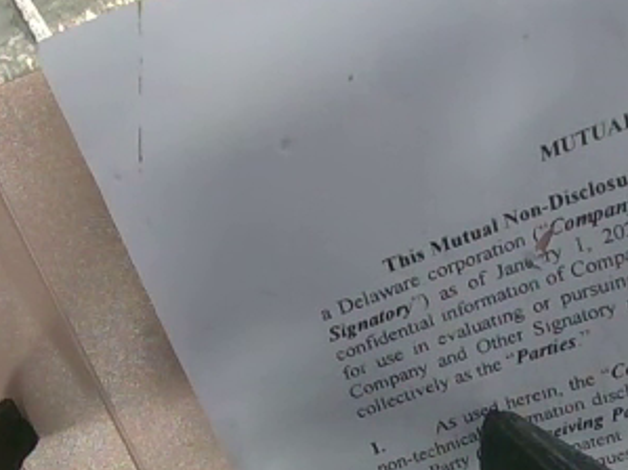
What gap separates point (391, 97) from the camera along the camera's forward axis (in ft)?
0.435

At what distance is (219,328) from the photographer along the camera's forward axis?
5.60 inches

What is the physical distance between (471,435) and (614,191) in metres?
0.050

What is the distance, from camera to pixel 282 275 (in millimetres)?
140

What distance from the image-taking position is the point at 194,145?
133mm

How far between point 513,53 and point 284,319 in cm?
5.7

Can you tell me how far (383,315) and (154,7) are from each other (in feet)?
0.205

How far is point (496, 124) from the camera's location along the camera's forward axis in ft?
0.442

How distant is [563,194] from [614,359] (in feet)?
0.108

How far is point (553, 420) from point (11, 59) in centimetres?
11.2

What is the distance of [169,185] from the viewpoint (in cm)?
13.5

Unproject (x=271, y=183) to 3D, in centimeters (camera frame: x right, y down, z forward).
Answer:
(-0.7, -0.8, 13.6)

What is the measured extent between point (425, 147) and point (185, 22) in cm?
4.2

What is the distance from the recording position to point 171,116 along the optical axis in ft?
0.432

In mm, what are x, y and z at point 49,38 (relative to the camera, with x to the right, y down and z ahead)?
(-41, -30, 128)

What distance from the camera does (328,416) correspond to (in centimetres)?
14.8

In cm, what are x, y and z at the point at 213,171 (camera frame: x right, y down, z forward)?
(-1.6, -1.0, 13.5)

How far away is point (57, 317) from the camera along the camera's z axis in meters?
0.140
